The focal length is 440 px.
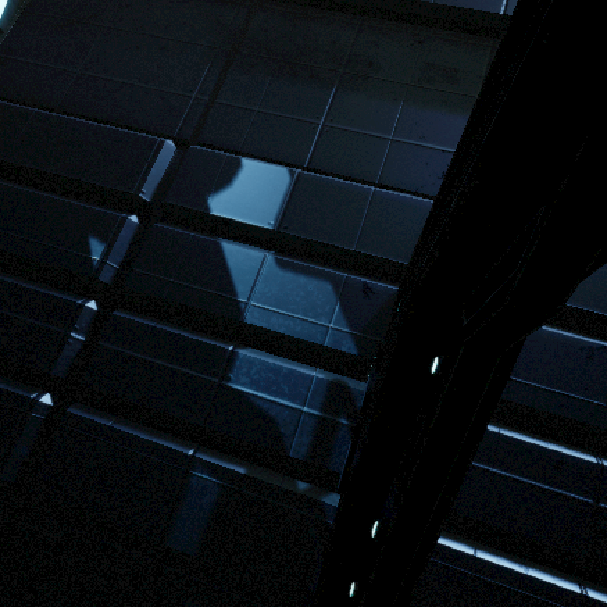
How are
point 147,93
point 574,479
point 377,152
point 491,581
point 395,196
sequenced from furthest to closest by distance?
point 147,93, point 377,152, point 395,196, point 574,479, point 491,581

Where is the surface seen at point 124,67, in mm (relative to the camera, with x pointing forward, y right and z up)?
(5345, -2127, 2762)

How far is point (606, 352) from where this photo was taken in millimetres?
3694

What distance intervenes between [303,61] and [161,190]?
2.24 metres

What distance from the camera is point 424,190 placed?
4.57 metres

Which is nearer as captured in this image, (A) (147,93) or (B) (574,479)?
(B) (574,479)

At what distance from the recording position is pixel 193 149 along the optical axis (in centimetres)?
460

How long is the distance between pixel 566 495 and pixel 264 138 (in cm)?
428

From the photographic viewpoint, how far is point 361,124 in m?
4.91

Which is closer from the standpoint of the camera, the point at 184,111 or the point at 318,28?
the point at 184,111

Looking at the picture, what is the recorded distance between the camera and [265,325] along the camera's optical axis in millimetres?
3863

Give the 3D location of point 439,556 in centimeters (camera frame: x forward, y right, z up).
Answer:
(316, 98, -184)

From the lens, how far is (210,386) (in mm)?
3672

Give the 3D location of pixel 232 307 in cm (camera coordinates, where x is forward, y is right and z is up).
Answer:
(393, -64, -5)

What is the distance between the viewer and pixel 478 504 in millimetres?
3283

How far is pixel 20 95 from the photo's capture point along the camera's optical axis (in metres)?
5.25

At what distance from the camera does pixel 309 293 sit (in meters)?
3.96

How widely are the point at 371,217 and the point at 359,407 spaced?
1774 mm

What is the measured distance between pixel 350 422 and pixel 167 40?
495 cm

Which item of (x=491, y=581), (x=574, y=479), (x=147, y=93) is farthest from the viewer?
(x=147, y=93)

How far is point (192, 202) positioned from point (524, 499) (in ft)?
12.5

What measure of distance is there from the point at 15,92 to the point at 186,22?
86.1 inches

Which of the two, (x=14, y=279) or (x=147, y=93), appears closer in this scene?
(x=14, y=279)
